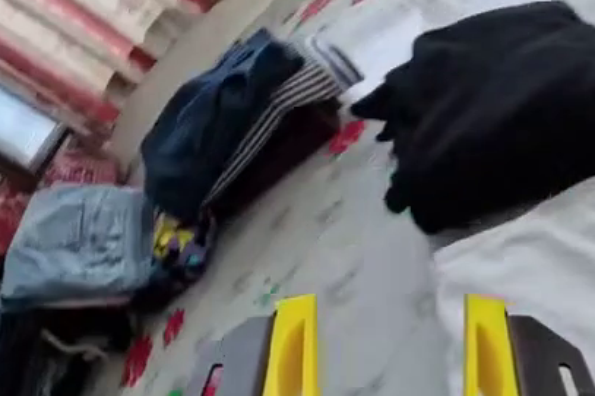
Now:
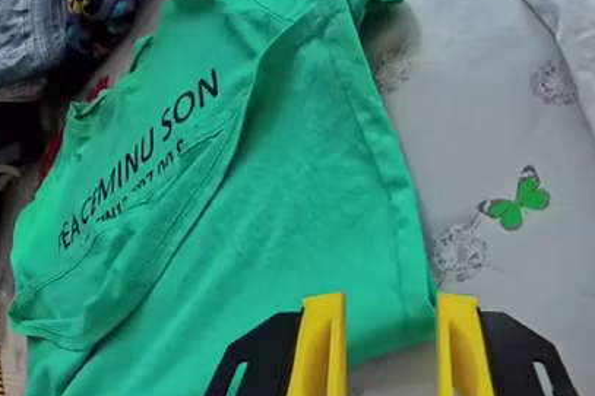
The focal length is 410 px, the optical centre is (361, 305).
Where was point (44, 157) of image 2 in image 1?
[129, 353]
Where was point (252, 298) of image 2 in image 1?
out of view
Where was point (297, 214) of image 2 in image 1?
out of view
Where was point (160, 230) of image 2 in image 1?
out of view
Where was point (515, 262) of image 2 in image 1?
out of view
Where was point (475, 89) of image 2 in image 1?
out of view
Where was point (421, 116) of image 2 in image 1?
out of view
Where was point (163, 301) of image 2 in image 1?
out of view
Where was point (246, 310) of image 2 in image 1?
out of view
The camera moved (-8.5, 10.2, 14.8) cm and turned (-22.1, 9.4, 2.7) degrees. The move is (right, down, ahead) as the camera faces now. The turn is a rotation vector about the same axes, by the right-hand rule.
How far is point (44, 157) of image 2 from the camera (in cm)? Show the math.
Match in image 1: (129, 353)
Lens distortion: too large to triangulate
Depth ≈ 61.9 cm
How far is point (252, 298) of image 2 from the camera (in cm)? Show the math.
Match in image 1: out of view, so can't triangulate
Depth ≈ 29.4 cm
